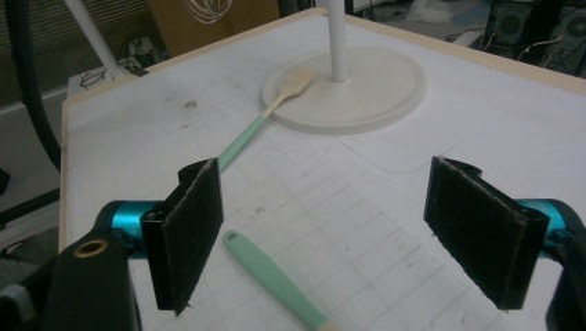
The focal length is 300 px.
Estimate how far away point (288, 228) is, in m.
0.24
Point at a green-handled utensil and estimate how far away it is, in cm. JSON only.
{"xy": [296, 82], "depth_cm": 37.7}
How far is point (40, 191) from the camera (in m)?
1.41
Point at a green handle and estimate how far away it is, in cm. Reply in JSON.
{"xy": [246, 253], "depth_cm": 22.7}
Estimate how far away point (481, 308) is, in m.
0.18
